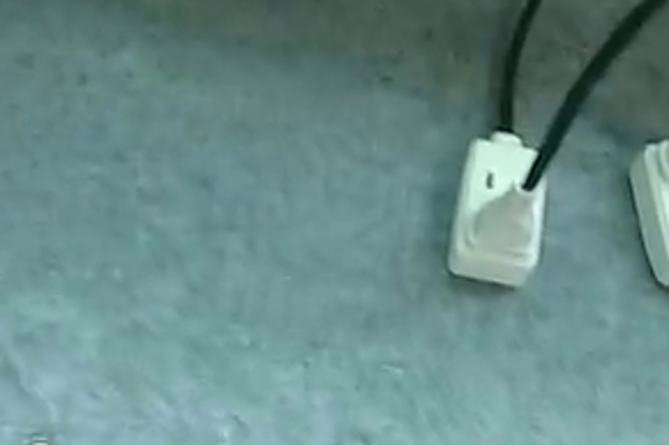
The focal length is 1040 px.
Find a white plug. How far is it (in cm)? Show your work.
Location: (501, 215)
Endpoints: (489, 280), (513, 137)
Size in pixels = √((513 - 489)² + (280 - 137)²) = 145 px
Physical size ≈ 5.2 cm
Depth = focal length × physical size / size in pixels = 1040 × 5.2 / 145 = 37.3 cm
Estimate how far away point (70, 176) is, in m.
0.38
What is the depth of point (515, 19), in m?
0.42
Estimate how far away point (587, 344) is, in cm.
36.8
